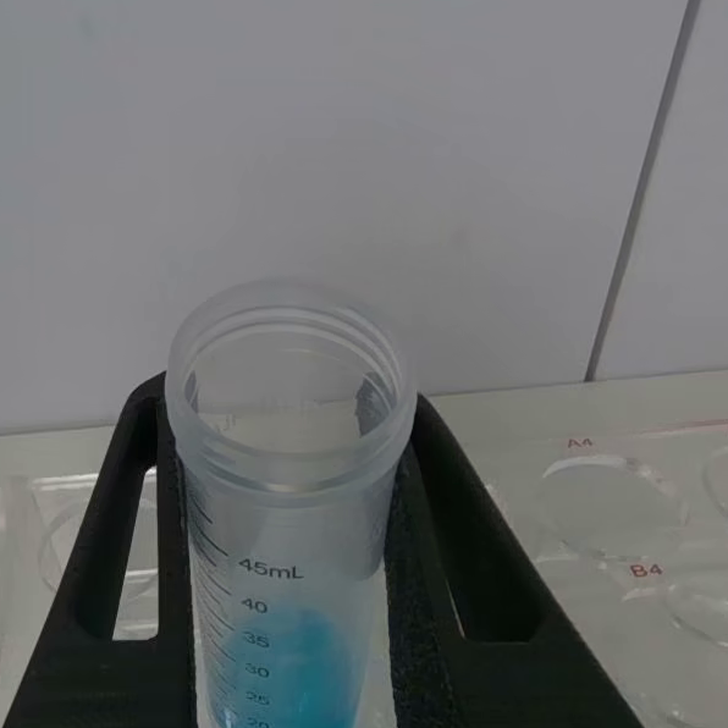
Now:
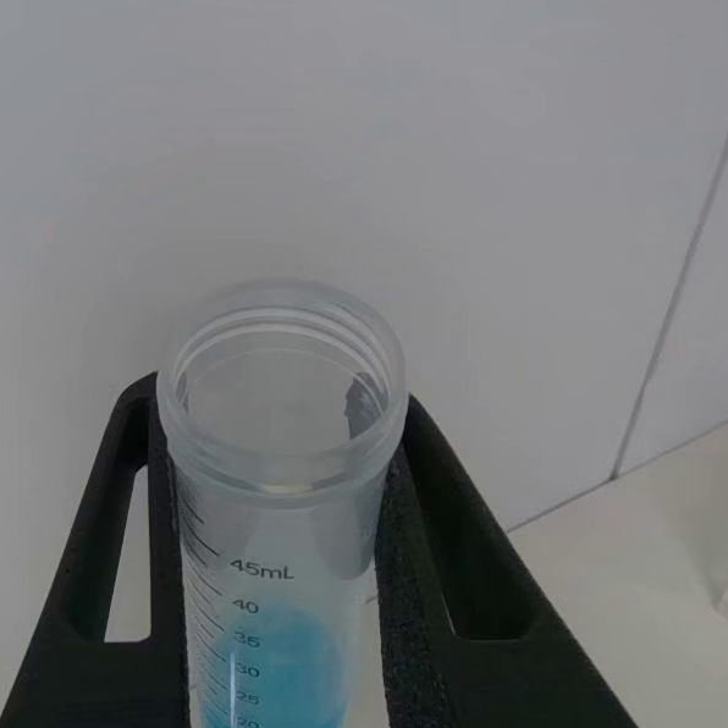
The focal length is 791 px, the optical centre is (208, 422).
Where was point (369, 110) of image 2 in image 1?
out of view
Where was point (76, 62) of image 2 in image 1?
out of view
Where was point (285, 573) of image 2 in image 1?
moved
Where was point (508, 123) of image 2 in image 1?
out of view
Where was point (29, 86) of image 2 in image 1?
out of view
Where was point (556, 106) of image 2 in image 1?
out of view
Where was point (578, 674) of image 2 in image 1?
on the gripper
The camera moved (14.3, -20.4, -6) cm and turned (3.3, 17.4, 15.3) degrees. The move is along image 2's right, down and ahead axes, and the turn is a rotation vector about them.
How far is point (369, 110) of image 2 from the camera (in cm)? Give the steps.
In image 1: out of view, so can't triangulate
Estimated depth ~ 26.2 cm
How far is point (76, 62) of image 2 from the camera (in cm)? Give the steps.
In image 1: out of view, so can't triangulate
Estimated depth ~ 21.2 cm
